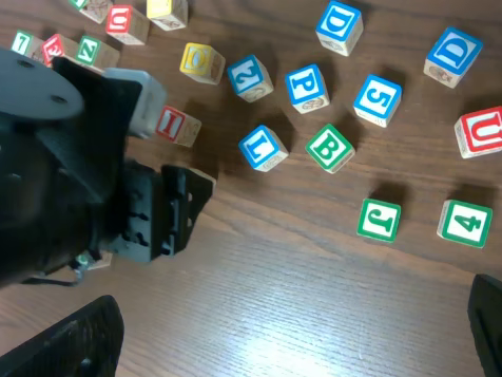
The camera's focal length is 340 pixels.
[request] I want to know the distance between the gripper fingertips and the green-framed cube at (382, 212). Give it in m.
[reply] It measures 0.196 m.
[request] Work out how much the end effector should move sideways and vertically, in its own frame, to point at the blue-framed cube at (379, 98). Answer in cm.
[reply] To line the gripper up with the blue-framed cube at (379, 98) in its own frame, it should move 7.7 cm right and 2.2 cm up.
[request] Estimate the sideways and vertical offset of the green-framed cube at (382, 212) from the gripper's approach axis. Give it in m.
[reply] It's 0.078 m right and 0.060 m down in the gripper's frame.
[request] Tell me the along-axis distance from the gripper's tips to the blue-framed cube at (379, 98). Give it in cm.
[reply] Still 21.3 cm.
